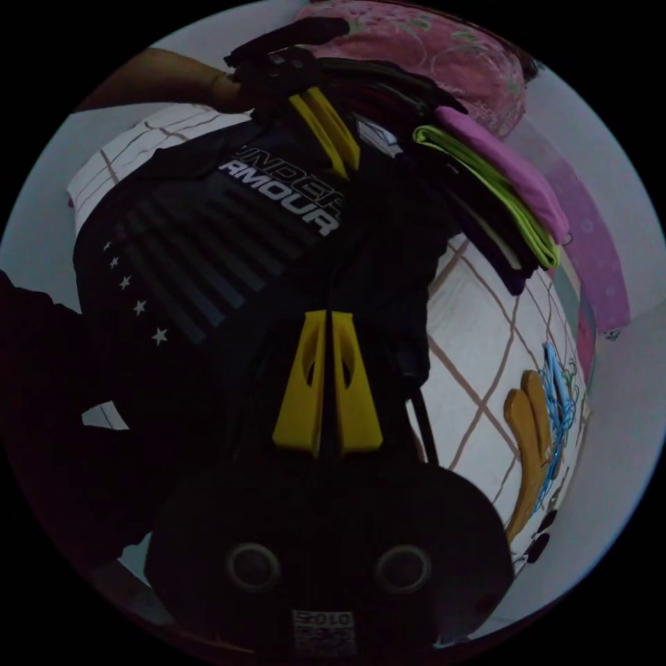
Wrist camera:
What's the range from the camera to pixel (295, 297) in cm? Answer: 28
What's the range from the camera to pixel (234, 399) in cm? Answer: 24
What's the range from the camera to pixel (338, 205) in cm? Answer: 33
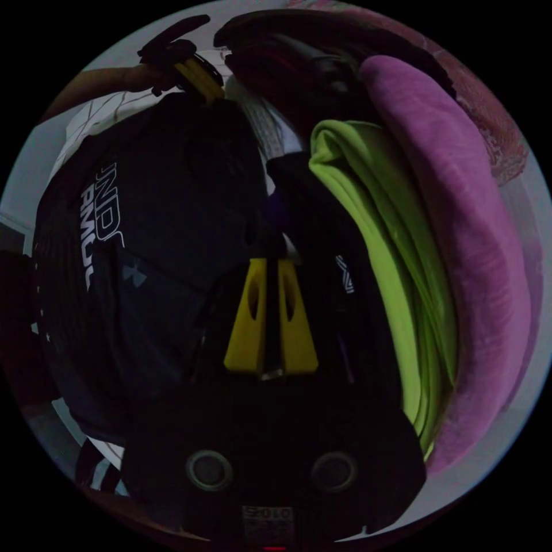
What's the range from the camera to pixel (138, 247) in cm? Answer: 27
